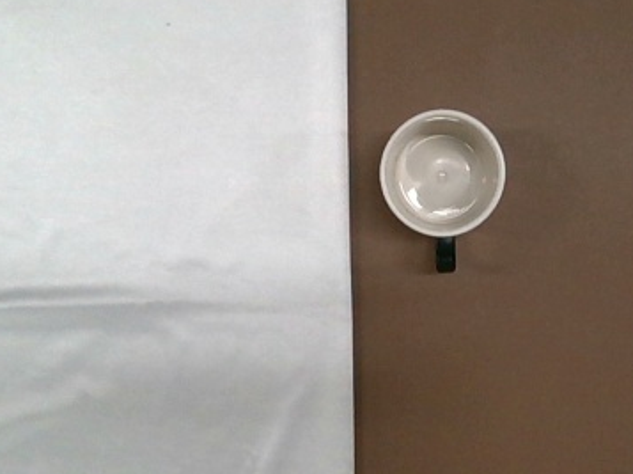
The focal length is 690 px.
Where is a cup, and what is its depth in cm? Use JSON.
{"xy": [442, 160], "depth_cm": 60.1}
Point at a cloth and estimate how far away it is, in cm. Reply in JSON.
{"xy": [94, 311], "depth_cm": 63.3}
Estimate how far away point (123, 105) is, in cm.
61.1
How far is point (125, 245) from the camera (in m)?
0.625
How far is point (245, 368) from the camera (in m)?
0.632
